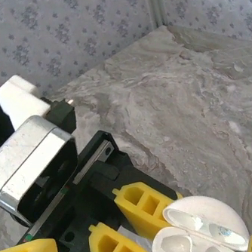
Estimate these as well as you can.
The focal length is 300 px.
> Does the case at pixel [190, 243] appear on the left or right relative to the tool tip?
right
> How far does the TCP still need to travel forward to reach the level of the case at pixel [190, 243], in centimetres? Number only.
4.0
